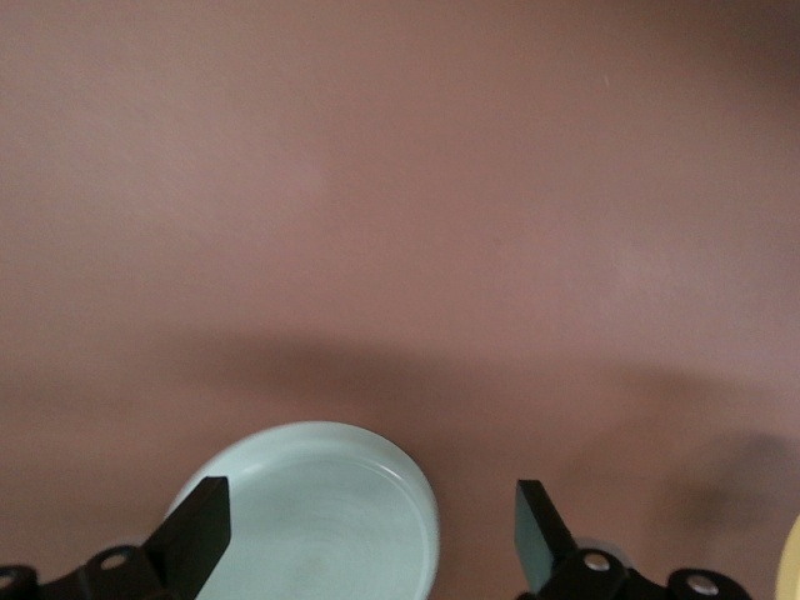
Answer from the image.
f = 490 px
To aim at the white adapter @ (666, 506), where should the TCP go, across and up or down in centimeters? not in frame
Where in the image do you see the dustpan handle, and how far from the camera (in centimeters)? not in view
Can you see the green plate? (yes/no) yes
